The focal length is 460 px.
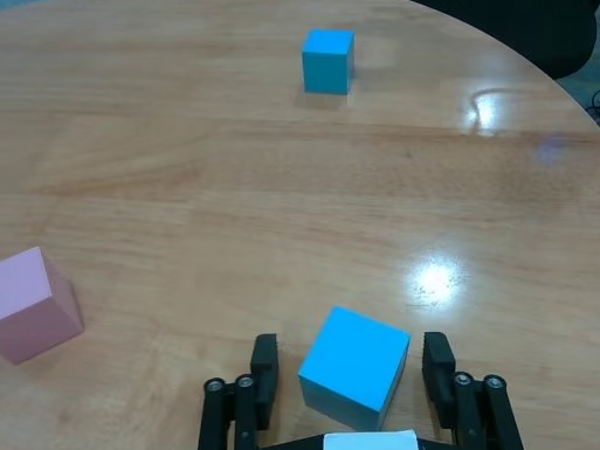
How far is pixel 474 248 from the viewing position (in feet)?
0.71

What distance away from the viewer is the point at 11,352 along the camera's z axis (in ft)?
0.62

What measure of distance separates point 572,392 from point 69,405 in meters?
0.20

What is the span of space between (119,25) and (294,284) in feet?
1.01

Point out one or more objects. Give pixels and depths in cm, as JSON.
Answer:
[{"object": "block", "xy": [353, 365], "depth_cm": 14.9}]

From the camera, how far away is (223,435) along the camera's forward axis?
13.1cm

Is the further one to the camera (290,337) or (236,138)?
(236,138)

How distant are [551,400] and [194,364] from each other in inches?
5.51

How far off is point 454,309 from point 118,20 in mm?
370

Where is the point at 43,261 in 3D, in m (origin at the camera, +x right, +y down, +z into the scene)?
(-0.107, 0.015, 0.196)

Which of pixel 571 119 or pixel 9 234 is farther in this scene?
pixel 571 119

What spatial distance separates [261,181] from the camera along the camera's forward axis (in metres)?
0.26

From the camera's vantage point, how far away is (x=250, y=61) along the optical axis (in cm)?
34.0

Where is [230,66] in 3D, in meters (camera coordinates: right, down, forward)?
(-0.050, -0.117, 0.338)

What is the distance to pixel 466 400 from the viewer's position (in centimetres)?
13.7

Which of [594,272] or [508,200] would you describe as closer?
[594,272]

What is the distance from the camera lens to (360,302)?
0.663 feet

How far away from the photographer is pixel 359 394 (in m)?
0.14
